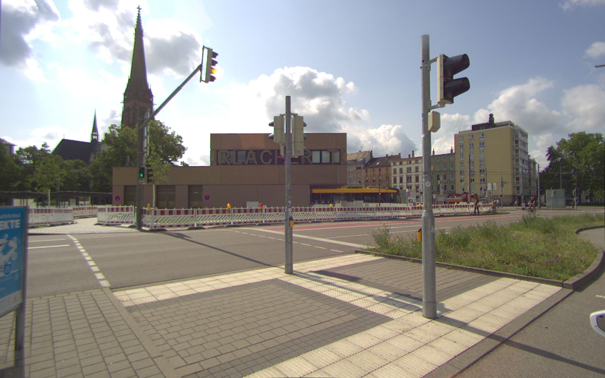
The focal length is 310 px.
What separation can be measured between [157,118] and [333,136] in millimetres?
62290

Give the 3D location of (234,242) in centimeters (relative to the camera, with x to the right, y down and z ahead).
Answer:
(-227, 161, 1011)

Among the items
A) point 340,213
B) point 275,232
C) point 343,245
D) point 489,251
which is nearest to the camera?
point 489,251

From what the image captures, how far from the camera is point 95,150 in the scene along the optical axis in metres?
71.5

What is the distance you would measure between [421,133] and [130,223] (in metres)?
17.3

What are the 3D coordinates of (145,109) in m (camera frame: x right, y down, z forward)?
(-8.39, -4.13, 16.30)

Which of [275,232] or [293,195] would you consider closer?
[275,232]

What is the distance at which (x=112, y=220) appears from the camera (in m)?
17.6

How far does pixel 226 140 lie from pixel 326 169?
9798 millimetres

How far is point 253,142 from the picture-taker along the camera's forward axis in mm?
29234

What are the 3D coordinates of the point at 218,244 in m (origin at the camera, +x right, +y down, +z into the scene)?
(-2.65, 1.57, 9.51)

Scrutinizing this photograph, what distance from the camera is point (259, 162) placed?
29285mm

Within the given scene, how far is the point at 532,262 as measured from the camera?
5952 mm

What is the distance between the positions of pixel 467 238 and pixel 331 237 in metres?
4.52

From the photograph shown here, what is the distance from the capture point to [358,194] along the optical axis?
44486 millimetres

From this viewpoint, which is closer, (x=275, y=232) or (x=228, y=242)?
(x=228, y=242)

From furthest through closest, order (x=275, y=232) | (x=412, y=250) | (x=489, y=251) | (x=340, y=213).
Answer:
1. (x=340, y=213)
2. (x=275, y=232)
3. (x=412, y=250)
4. (x=489, y=251)

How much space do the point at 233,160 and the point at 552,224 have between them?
78.1 ft

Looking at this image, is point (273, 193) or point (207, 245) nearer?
point (207, 245)

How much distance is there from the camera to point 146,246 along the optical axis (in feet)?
29.7

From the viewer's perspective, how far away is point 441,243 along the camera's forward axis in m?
8.28

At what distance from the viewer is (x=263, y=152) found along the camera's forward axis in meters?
29.4

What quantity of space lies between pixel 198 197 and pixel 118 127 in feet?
190
